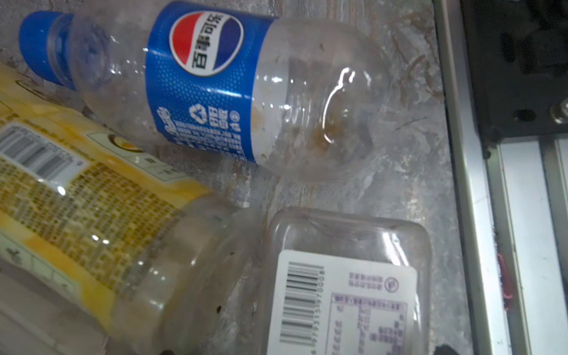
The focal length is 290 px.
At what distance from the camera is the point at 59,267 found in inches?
3.89

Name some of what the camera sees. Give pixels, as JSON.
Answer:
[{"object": "flat clear white-labelled plastic bottle", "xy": [347, 291]}]

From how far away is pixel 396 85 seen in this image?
0.16 m

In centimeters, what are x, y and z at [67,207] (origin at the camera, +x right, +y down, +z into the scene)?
(-7.1, 1.0, 10.2)

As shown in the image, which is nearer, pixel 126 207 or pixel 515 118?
pixel 126 207

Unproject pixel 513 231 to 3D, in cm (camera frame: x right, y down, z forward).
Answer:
(11.8, 2.6, 13.9)

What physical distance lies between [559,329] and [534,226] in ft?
0.16

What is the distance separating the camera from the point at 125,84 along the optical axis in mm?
124

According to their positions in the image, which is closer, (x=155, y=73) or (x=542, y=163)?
(x=155, y=73)

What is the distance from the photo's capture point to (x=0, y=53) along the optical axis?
0.20 m

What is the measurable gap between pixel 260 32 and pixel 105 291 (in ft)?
0.32

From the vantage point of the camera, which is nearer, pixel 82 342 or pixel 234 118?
pixel 234 118

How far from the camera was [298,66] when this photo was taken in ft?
0.36

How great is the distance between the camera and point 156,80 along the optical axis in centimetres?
11.9

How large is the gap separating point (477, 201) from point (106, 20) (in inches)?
7.33

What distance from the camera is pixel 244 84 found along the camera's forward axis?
0.11m

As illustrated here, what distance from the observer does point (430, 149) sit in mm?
151

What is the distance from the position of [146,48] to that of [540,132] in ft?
0.60
